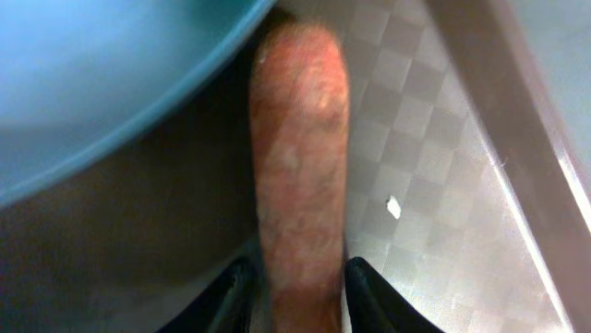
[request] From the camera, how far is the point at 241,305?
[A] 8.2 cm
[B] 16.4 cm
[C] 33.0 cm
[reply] A
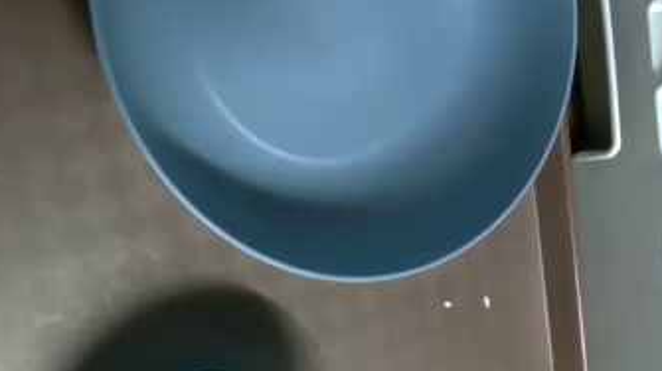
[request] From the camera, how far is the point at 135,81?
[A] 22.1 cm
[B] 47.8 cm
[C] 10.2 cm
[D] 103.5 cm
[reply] A
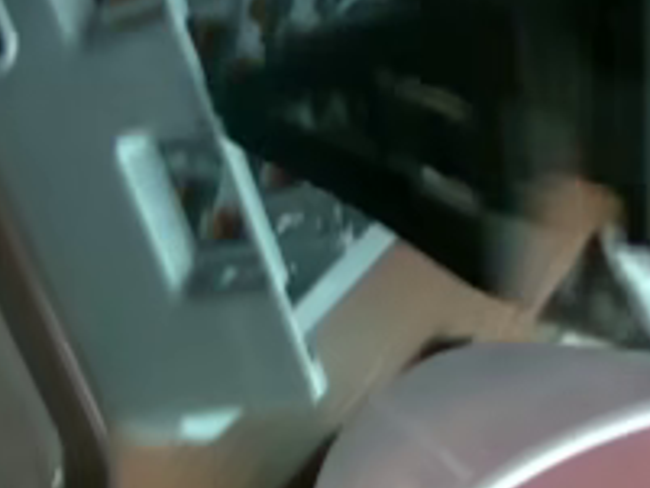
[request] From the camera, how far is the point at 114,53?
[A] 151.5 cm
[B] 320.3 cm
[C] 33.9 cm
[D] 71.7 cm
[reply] C
